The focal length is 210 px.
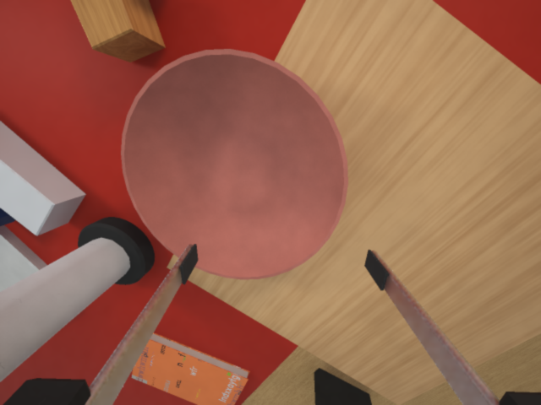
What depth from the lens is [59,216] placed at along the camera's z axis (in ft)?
0.789

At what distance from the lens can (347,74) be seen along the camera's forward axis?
165 millimetres

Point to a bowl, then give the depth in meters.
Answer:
(234, 164), 0.202 meters

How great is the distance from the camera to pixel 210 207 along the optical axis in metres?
0.223

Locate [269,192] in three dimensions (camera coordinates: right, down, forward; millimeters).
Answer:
(-1, -10, 207)

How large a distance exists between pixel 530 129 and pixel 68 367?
753 mm

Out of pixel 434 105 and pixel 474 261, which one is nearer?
pixel 434 105

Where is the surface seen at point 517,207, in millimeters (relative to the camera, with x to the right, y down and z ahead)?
(216, 4, 181)

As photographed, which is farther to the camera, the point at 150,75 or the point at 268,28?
the point at 150,75

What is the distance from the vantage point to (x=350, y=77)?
0.543ft

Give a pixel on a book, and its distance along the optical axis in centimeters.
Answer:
(188, 373), 33.1 centimeters

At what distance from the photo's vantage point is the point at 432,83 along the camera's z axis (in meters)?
0.159

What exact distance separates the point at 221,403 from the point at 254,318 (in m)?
0.205

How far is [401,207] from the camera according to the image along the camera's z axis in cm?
19.6

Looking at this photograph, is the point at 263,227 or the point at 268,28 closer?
the point at 268,28

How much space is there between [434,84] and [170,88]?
204mm

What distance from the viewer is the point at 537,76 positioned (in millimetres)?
148

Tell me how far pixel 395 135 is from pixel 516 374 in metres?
1.883

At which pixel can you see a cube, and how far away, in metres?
[120,27], 0.144 metres

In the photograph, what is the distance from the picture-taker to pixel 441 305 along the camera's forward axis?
0.747 ft
